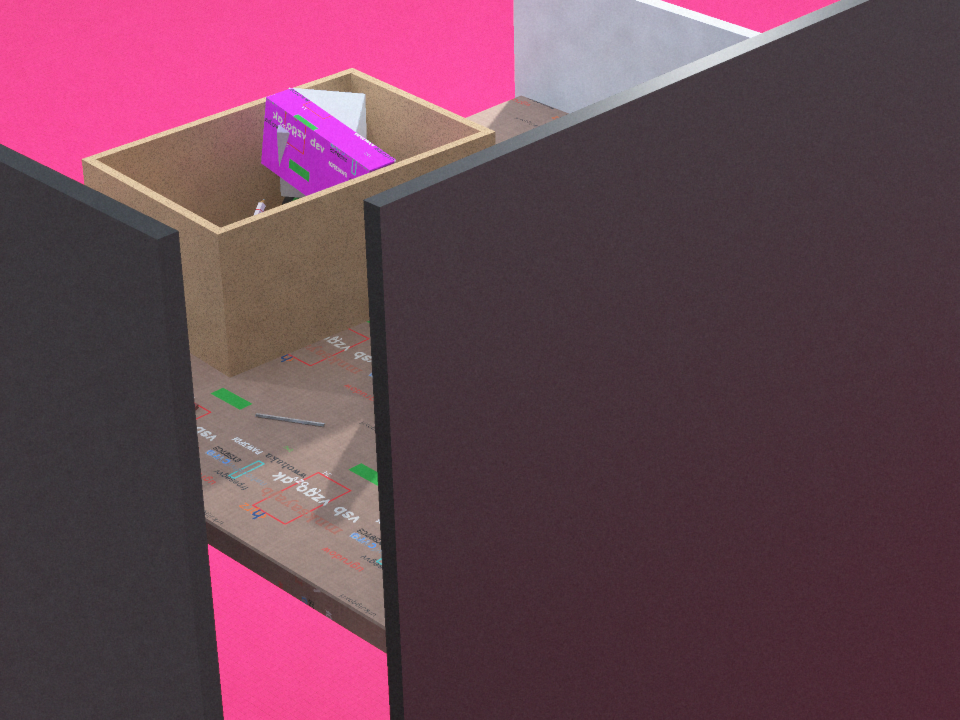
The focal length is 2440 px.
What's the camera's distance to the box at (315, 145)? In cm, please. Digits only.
270

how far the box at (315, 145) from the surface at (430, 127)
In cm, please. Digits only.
17

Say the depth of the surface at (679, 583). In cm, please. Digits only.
244

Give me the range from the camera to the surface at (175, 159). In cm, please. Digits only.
276

